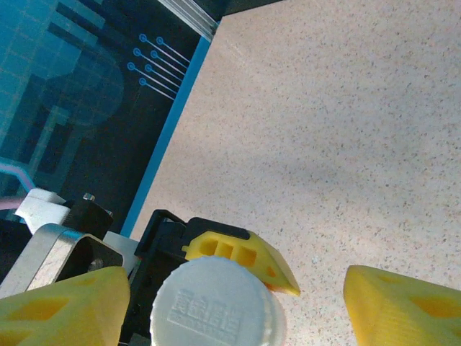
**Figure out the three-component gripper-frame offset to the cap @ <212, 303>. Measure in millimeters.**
left 8, then down 7, then back 3

